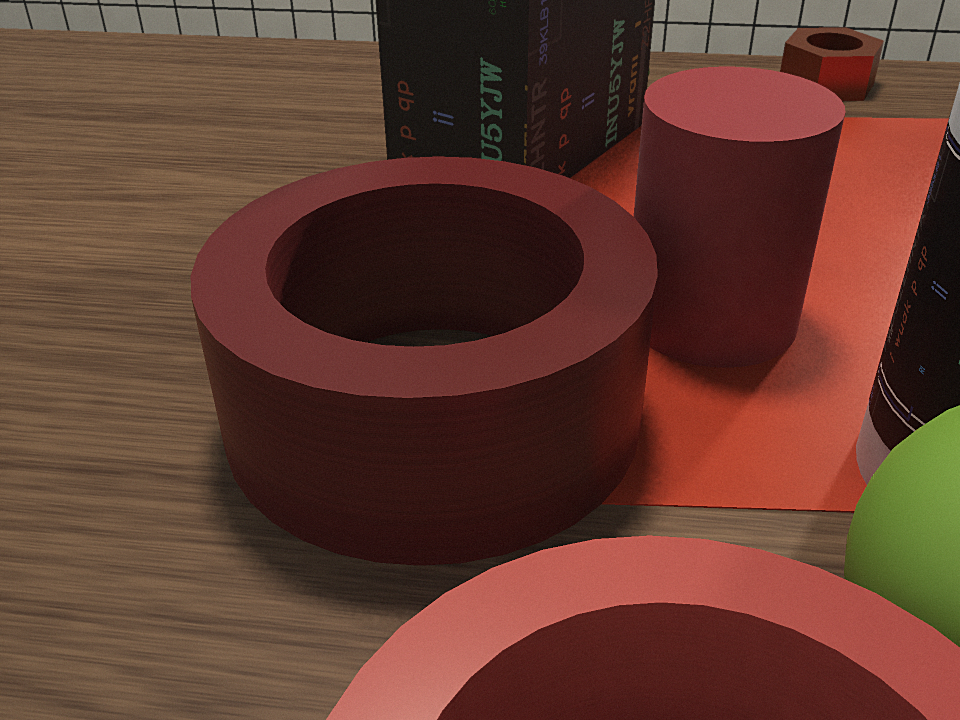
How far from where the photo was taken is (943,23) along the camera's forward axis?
30.39 inches

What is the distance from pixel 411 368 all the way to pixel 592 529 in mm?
63

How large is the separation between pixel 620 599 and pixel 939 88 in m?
0.384

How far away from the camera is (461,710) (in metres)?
0.142

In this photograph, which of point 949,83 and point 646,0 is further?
point 949,83

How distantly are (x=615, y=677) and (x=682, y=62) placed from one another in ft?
1.246

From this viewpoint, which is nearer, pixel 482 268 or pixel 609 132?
pixel 482 268

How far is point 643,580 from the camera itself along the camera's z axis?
15.4cm

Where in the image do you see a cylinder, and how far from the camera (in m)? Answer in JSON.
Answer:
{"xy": [733, 207], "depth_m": 0.248}

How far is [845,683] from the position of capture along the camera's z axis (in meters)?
0.145

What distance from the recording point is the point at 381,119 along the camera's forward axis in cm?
42.5

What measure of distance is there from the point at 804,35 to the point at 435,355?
32.4 centimetres

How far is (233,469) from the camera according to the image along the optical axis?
0.240m

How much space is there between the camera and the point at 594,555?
0.159 m

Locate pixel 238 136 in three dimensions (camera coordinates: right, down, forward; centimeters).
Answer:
(-10.1, -9.4, 41.2)

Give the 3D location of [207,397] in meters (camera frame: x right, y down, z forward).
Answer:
(-0.075, 0.010, 0.270)

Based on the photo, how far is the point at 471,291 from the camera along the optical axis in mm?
285

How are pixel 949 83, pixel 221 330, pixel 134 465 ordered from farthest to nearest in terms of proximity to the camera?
pixel 949 83
pixel 134 465
pixel 221 330
